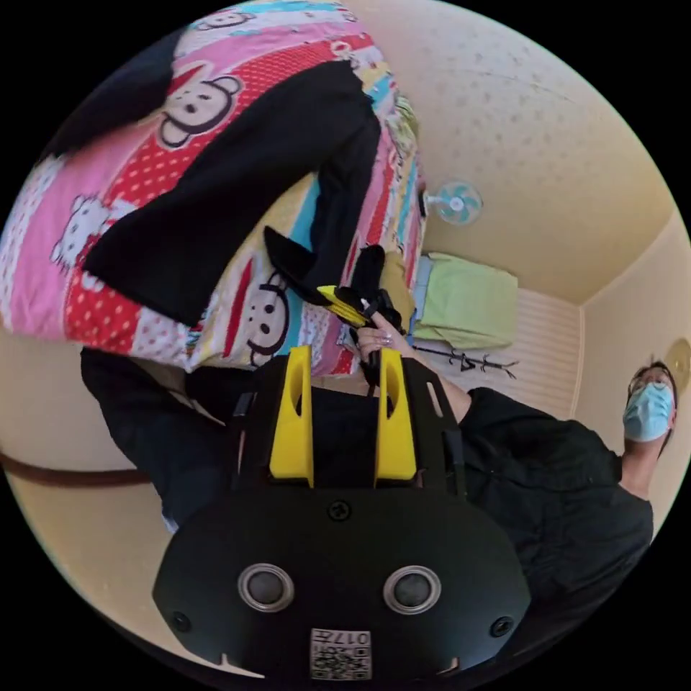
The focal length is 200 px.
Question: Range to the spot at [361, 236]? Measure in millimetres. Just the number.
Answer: 585

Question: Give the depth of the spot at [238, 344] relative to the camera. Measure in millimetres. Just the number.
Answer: 305

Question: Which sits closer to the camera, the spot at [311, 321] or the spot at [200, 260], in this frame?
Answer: spot at [200, 260]

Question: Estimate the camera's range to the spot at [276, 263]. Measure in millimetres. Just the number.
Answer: 320

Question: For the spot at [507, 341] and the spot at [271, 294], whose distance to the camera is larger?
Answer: spot at [507, 341]

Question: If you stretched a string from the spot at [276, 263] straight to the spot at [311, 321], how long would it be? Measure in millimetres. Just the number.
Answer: 160

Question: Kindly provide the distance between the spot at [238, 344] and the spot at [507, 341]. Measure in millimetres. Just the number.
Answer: 2251

